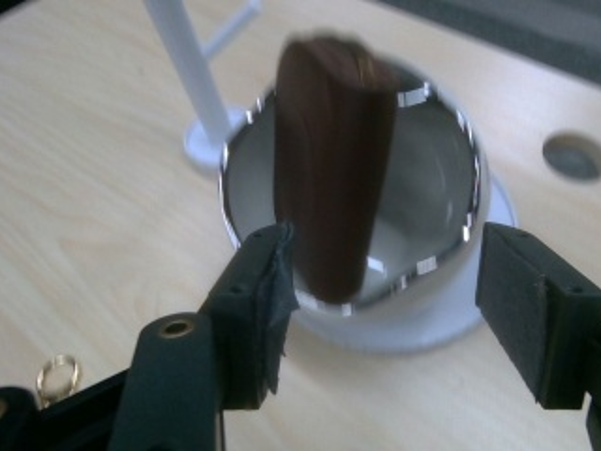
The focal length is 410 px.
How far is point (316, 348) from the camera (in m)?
0.24
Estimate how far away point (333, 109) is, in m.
0.14
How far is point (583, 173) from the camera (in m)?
0.30
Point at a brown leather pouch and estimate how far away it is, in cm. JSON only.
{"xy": [337, 83], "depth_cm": 13.7}
